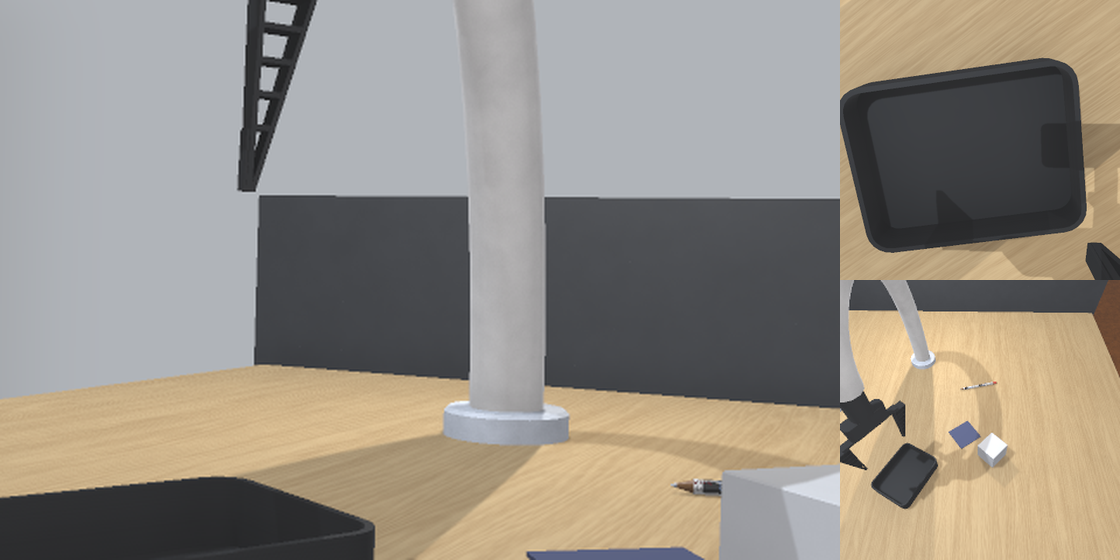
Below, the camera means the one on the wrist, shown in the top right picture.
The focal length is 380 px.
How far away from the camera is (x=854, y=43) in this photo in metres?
0.249

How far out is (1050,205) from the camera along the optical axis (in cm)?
27.8

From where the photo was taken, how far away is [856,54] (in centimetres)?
25.1

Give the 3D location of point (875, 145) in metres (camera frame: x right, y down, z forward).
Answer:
(-0.074, 0.004, 0.265)

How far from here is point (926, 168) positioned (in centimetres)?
27.0

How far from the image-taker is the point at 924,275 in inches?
11.66

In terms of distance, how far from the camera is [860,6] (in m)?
0.243

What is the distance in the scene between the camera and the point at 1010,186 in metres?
0.274

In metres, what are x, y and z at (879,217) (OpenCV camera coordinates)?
(-0.074, 0.057, 0.273)

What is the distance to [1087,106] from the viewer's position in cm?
26.2

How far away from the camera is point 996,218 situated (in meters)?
0.278

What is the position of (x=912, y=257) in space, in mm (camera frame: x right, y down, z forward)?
(-53, 92, 292)
